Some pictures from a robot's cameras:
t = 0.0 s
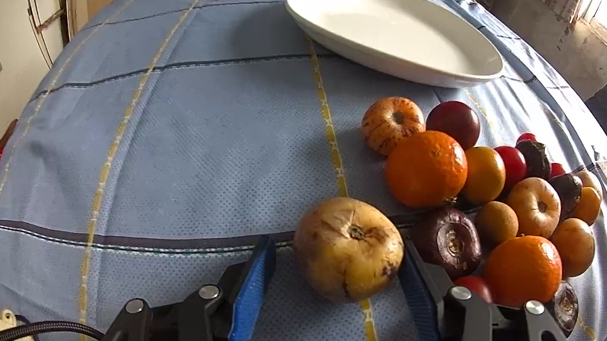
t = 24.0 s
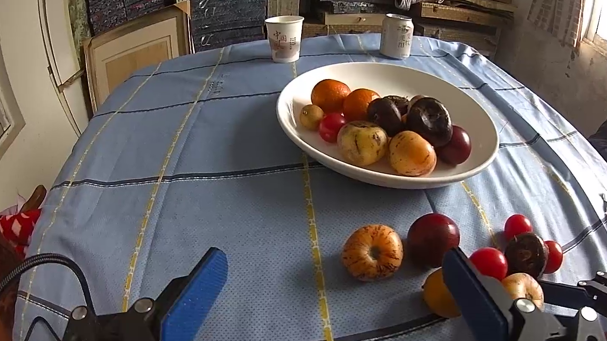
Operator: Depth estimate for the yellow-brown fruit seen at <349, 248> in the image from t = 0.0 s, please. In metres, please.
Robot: about 0.096 metres
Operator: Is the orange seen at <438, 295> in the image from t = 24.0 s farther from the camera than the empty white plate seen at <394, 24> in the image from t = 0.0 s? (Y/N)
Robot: N
